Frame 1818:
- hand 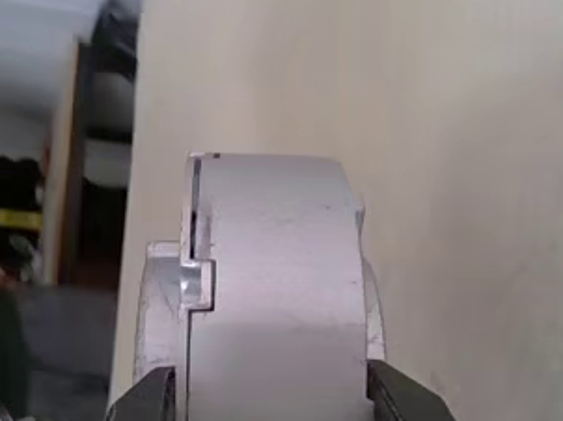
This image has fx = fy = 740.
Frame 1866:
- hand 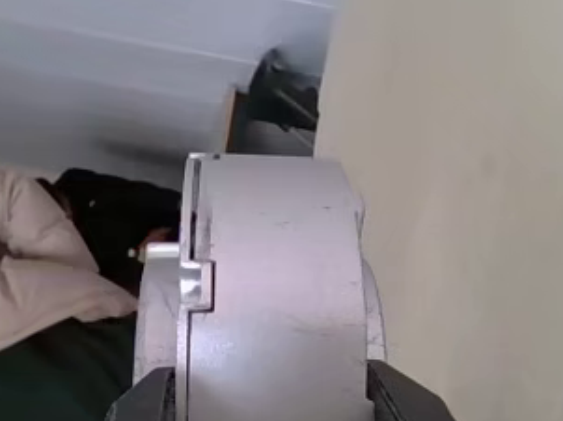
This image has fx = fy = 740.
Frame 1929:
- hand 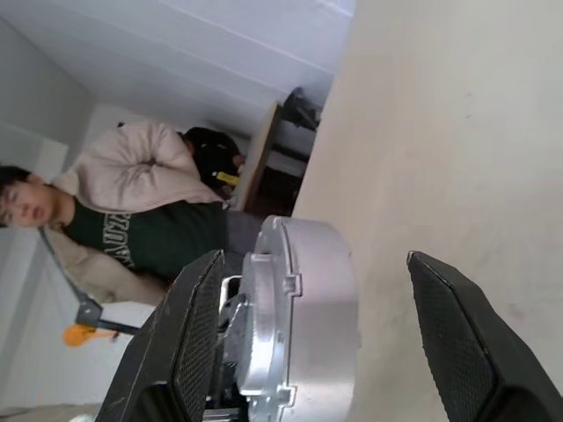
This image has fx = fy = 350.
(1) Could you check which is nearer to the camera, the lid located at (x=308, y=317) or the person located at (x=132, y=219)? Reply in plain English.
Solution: The lid is nearer the lens.
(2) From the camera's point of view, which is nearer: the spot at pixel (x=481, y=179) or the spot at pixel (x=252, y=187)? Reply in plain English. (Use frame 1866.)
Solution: That's the spot at pixel (x=252, y=187).
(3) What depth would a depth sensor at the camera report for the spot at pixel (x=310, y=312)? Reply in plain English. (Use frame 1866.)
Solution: I'd estimate 0.095 m.
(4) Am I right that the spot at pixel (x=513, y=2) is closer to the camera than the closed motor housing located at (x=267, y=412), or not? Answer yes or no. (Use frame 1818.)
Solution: No
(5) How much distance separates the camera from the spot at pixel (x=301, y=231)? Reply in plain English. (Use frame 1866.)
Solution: Approximately 0.102 m.
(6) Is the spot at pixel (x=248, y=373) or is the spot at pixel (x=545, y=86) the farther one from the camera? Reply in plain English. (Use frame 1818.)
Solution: The spot at pixel (x=545, y=86).
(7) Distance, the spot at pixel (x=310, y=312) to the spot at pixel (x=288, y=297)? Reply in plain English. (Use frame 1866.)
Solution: 0.003 m or so.
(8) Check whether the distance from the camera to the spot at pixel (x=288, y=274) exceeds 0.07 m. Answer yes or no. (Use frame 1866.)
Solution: Yes
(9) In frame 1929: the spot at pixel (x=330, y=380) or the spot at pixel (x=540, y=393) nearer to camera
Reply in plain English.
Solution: The spot at pixel (x=540, y=393).
